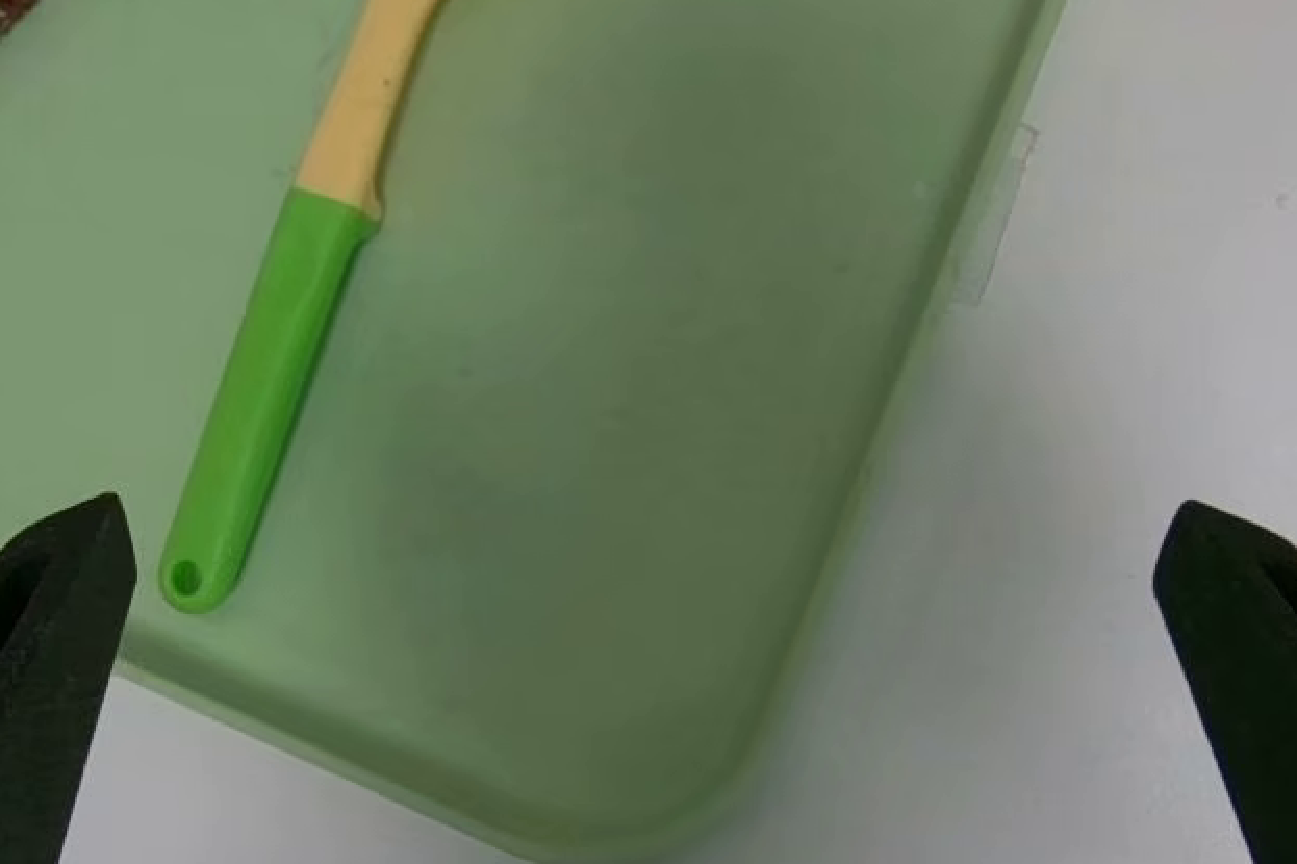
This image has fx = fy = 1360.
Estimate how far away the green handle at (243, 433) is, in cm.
24.0
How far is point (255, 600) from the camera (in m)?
0.25
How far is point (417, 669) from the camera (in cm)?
23.9
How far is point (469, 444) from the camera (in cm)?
23.9
